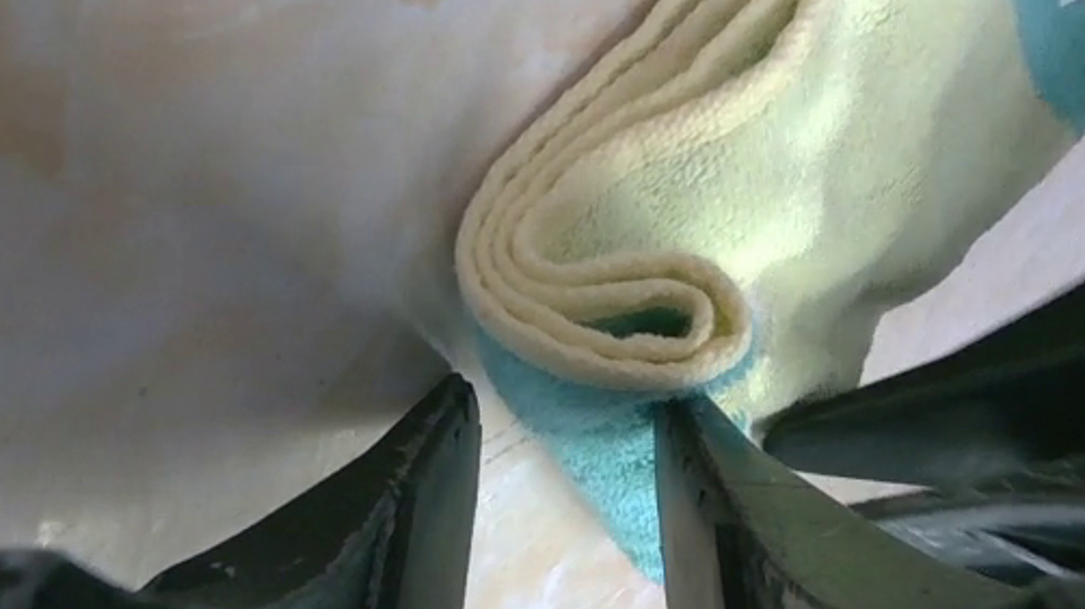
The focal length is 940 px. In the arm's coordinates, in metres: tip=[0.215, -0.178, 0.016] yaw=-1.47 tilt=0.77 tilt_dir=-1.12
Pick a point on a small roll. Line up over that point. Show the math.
Small roll: at (612, 286)
Where the gripper would land: (560, 395)
Offset right in the picture ≈ 0.002 m
Offset up in the picture ≈ 0.027 m
Picture right, in the arm's axes = (cos(yaw), sin(yaw)) = (cos(-1.47), sin(-1.47)) = (0.101, -0.995)
Picture up, in the arm's axes = (-sin(yaw), cos(yaw)) = (0.995, 0.101)
Move = offset right × picture right + offset up × picture up = 0.002 × (0.101, -0.995) + 0.027 × (0.995, 0.101) = (0.027, 0.001) m
New position = tip + move = (0.215, -0.178) + (0.027, 0.001) = (0.242, -0.177) m
Length of the move = √(0.027² + 0.001²) = 0.027 m
Lined up already (within 0.02 m)? 0.027 ≥ 0.02, so no
